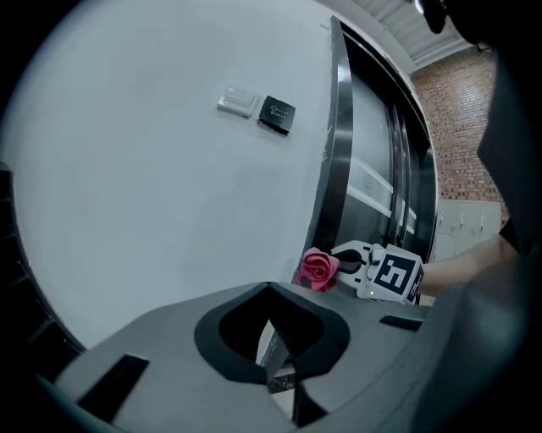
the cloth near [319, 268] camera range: 23.2 centimetres.
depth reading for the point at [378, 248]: 19.7 centimetres.
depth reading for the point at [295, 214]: 31.1 centimetres.
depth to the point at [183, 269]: 23.9 centimetres.
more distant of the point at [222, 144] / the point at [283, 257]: The point at [283, 257].
